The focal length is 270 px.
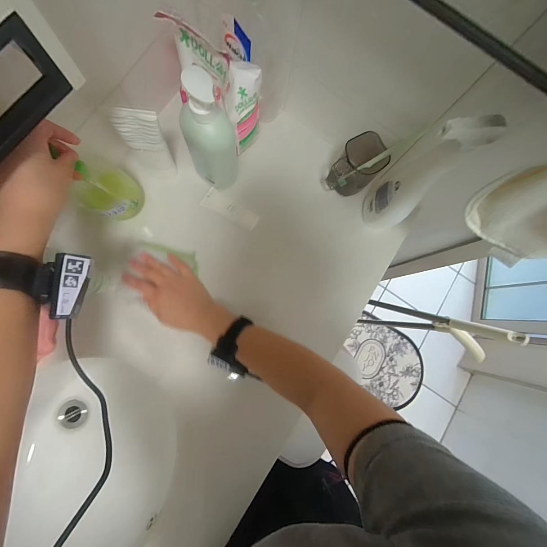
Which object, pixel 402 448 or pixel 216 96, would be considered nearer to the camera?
pixel 402 448

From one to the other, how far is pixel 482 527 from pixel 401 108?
1.735ft

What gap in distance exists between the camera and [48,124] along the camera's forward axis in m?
0.306

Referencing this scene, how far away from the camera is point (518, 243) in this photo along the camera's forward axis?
31.8 centimetres

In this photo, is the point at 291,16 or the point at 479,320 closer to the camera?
the point at 291,16

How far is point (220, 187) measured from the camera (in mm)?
533

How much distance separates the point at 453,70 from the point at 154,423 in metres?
0.854

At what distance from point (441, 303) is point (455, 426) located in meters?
0.642

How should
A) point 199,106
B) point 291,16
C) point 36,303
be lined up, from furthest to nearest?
point 291,16, point 199,106, point 36,303

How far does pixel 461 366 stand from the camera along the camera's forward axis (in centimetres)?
144.3

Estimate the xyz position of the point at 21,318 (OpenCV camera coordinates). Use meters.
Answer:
(-0.242, 0.043, 0.256)

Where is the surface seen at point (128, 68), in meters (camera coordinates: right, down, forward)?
(-0.228, -0.324, 0.421)

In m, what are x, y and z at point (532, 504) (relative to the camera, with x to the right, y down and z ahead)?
(1.075, 0.956, 1.108)

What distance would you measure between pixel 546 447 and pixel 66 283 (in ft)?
5.174

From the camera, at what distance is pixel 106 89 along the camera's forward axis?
0.407 metres

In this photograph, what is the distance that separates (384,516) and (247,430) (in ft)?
1.096

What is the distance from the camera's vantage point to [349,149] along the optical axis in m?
0.522

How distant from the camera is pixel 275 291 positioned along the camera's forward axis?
0.532 metres

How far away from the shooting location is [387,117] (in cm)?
47.6

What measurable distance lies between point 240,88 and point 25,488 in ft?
2.826

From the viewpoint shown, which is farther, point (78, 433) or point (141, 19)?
point (78, 433)

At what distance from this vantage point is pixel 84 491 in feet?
1.822

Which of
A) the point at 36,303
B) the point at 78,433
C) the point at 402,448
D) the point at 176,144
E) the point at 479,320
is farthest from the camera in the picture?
the point at 479,320
